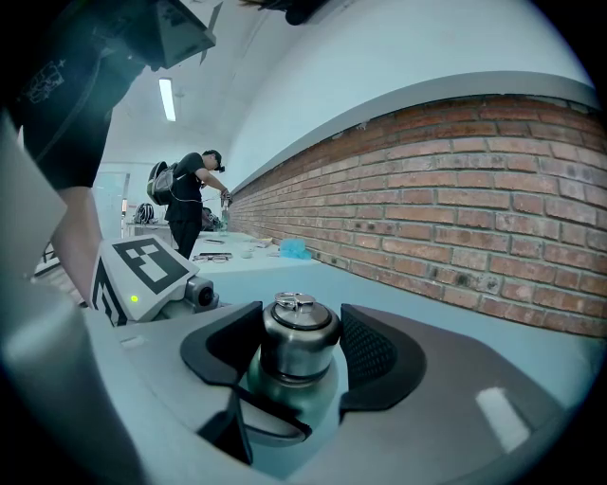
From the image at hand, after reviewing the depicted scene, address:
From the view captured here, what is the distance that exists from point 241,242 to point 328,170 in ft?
2.632

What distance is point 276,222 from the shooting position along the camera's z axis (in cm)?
113.4

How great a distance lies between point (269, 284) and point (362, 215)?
1.408 ft

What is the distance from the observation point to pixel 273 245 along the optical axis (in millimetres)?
1026

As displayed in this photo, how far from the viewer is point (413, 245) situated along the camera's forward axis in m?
0.387

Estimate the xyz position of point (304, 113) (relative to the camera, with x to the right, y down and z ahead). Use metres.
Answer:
(0.019, -0.689, 0.636)

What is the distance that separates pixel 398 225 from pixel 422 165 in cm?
21.8

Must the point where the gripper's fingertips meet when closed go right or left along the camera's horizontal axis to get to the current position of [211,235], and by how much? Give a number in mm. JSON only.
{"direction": "left", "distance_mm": 878}

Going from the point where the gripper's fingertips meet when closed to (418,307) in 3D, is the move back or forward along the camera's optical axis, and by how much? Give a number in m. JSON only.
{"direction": "forward", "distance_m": 0.201}

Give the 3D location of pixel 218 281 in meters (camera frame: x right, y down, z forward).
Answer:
(-0.249, 0.129, 0.387)

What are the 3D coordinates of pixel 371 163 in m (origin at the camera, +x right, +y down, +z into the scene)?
(0.278, -0.302, 0.501)

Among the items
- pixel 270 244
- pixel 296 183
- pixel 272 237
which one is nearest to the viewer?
pixel 296 183

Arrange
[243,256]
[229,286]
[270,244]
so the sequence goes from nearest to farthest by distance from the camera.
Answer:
[229,286] < [243,256] < [270,244]

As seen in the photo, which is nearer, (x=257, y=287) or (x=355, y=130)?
(x=257, y=287)

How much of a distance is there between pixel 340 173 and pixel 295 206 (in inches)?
15.20

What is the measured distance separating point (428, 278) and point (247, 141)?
86.76 inches

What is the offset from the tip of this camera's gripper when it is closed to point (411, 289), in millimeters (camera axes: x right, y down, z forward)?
(363, 111, 279)

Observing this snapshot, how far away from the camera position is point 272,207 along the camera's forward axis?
120.3 cm

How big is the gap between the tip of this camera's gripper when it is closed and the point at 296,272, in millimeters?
449

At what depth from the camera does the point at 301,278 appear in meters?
0.497

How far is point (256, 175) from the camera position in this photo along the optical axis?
54.46 inches

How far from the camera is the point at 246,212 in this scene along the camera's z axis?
1880mm

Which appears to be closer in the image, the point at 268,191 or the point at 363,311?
the point at 363,311

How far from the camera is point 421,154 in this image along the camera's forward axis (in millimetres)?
348

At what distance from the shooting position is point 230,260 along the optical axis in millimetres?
591

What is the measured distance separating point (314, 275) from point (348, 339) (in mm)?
466

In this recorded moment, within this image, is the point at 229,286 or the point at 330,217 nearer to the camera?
the point at 229,286
